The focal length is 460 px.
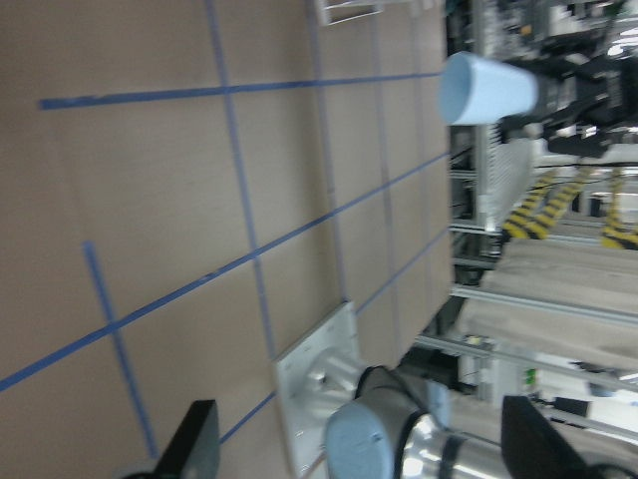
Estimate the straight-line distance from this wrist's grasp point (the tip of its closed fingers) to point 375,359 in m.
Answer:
0.897

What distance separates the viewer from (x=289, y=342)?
0.760 m

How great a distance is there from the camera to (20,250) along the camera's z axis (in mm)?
414

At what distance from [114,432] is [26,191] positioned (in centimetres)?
28.1

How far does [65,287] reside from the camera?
17.76 inches

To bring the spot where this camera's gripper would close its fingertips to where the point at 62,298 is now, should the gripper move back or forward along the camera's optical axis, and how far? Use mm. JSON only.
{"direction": "forward", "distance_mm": 290}

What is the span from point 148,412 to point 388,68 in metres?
0.728

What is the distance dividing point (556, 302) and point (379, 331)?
754 millimetres

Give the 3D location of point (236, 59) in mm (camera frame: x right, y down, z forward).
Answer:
(-108, -232, 589)

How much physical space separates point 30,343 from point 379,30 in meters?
0.752

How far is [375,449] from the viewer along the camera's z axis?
51.5cm

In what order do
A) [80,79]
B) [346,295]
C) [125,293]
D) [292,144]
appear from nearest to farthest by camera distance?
1. [80,79]
2. [125,293]
3. [292,144]
4. [346,295]

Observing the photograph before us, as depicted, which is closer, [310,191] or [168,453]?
[168,453]

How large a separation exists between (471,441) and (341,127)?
52.4 centimetres

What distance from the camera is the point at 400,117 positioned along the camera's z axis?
0.973m

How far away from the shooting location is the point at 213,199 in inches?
23.18

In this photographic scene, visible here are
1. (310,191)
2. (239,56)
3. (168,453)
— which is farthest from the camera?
(310,191)

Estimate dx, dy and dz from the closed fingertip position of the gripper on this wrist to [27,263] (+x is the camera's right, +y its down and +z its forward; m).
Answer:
(-0.281, -0.037, 0.260)

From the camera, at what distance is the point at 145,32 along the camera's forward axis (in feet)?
1.587

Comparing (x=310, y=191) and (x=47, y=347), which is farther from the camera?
(x=310, y=191)

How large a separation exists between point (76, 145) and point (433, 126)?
0.856 metres

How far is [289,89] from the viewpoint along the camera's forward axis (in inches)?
26.64

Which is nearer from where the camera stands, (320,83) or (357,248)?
(320,83)

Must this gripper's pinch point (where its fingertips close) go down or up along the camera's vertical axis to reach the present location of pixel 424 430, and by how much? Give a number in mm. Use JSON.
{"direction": "down", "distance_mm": 159}

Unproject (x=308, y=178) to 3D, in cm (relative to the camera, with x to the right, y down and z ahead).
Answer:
(-2.1, -10.1, 74.1)

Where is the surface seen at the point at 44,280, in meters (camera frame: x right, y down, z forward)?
(-0.261, 0.037, 0.435)

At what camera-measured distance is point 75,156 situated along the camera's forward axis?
1.450 feet
